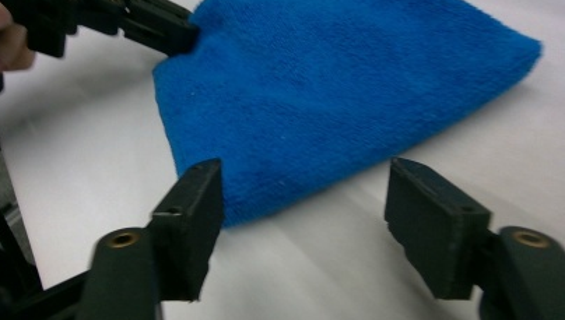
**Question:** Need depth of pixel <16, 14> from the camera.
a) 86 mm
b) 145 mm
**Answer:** b) 145 mm

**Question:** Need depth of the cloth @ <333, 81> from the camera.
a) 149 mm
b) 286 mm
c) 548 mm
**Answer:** a) 149 mm

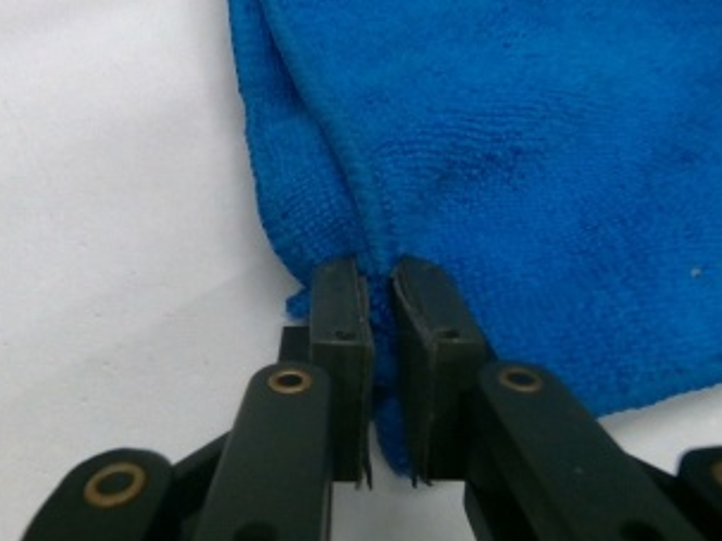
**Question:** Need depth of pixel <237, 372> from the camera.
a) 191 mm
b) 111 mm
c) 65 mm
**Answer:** b) 111 mm

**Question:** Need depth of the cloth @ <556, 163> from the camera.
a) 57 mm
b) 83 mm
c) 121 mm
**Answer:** c) 121 mm

